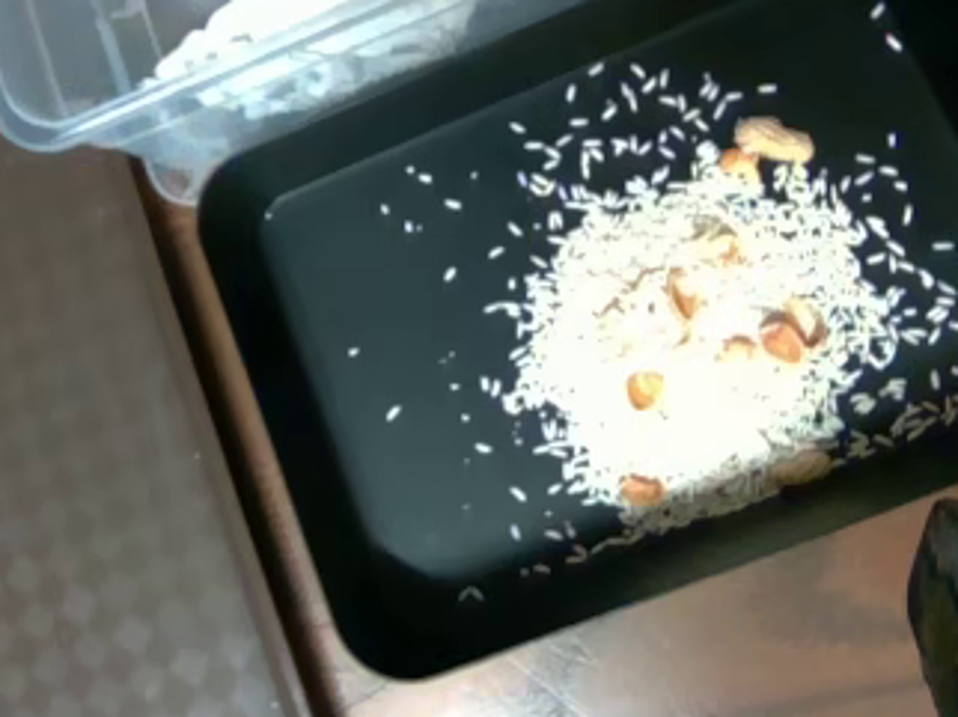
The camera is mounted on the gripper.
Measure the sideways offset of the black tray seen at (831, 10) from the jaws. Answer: Right 14.8 centimetres.
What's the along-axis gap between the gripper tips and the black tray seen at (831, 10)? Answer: 28.5 centimetres.
